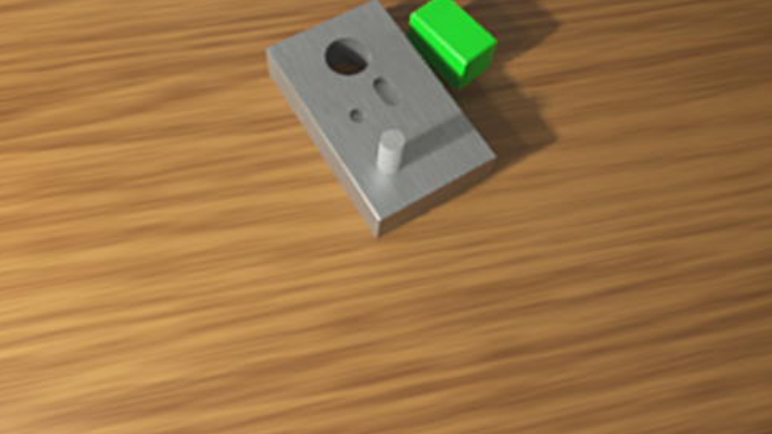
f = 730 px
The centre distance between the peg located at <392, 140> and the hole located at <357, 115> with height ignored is 3.9 centimeters.
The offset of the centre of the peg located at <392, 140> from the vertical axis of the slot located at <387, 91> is 5.2 centimeters.
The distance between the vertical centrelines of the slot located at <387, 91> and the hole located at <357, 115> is 2.7 centimeters.
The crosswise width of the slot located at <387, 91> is 1.3 centimeters.
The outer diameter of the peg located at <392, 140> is 1.4 centimeters.
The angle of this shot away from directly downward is 23 degrees.
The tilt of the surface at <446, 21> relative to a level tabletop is 0 degrees.
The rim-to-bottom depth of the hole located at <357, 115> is 0.6 centimeters.
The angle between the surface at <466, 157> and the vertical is 90 degrees.
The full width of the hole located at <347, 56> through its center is 3.0 centimeters.
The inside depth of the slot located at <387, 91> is 0.7 centimeters.
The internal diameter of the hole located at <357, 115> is 1.1 centimeters.
